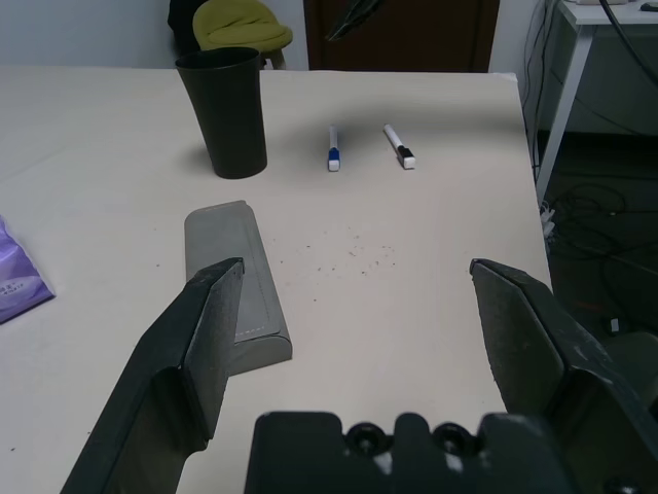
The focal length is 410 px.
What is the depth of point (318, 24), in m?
2.10
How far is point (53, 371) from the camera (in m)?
0.25
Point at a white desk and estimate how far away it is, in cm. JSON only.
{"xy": [590, 15], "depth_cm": 115.8}
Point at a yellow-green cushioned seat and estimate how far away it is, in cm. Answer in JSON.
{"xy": [242, 22], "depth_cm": 169.6}
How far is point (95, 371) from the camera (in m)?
0.25
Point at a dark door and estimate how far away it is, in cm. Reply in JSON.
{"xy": [411, 33], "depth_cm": 194.4}
